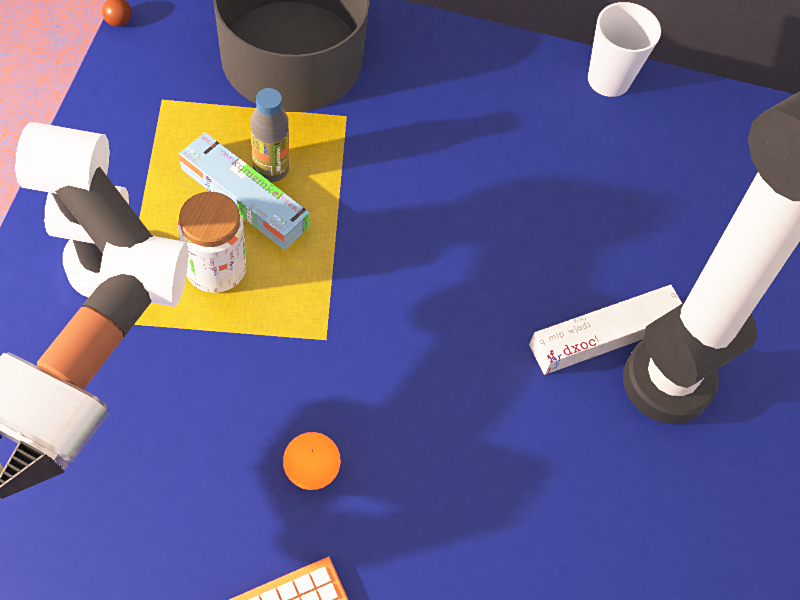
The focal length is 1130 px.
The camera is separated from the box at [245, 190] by 1.4m.
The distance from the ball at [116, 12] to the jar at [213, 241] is 0.4m.
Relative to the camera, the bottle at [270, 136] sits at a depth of 1.4m.
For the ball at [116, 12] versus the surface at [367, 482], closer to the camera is the surface at [367, 482].
